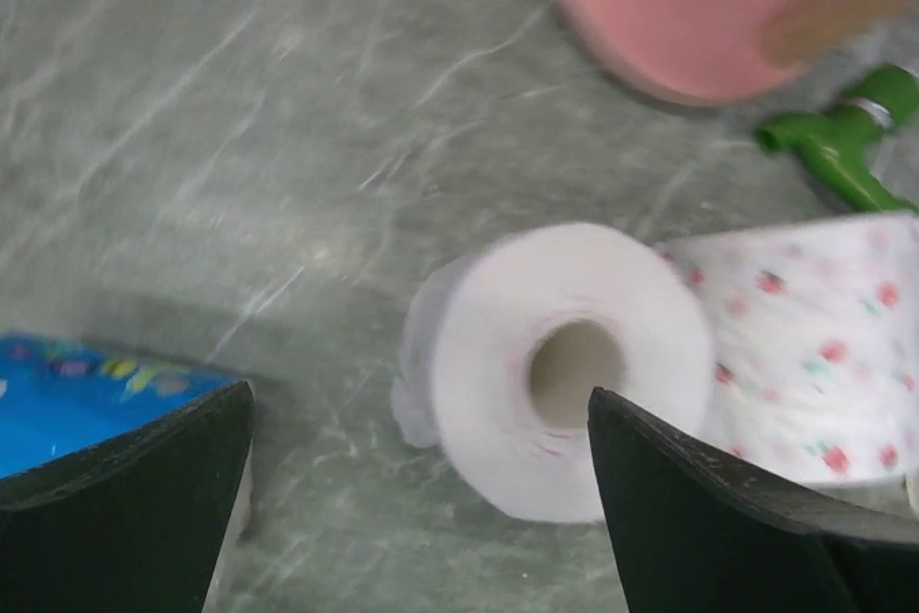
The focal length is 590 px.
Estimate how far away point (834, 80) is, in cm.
35.3
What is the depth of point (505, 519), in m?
0.34
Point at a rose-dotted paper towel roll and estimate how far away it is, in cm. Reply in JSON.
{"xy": [553, 316], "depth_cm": 21.3}
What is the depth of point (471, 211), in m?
0.32
